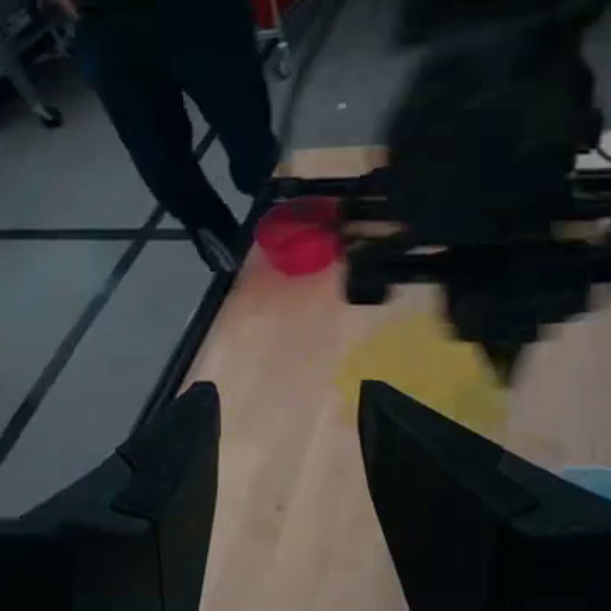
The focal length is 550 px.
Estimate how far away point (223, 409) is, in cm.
59.7
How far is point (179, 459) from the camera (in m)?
0.072
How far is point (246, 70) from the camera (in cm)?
103.9
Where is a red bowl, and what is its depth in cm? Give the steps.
Location: (296, 228)
Edge pixels: (255, 238), (338, 234)
Span in pixels = sqrt((338 - 255)^2 + (238 - 234)^2) = 83 px
Actual span ≈ 11.2 cm
Depth = focal length * actual span / span in pixels = 550 * 11.2 / 83 = 74.2 cm
